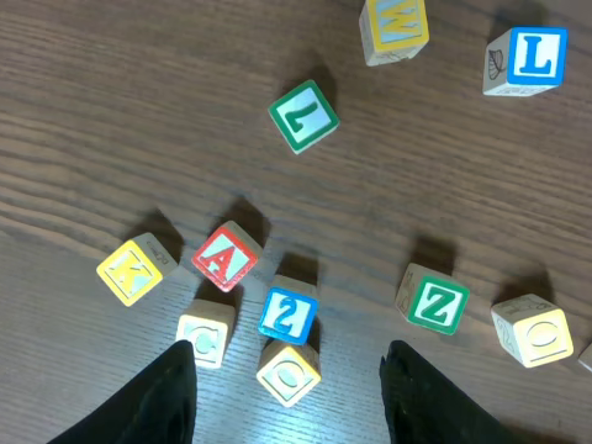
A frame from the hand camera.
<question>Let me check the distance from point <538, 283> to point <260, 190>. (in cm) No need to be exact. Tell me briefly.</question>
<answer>The distance is about 19 centimeters.</answer>
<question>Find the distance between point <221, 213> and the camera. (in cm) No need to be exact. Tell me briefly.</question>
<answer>It's roughly 26 centimeters from the lens.</answer>
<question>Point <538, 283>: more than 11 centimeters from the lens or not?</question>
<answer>yes</answer>
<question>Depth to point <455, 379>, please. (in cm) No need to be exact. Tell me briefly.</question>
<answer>27 centimeters or so.</answer>
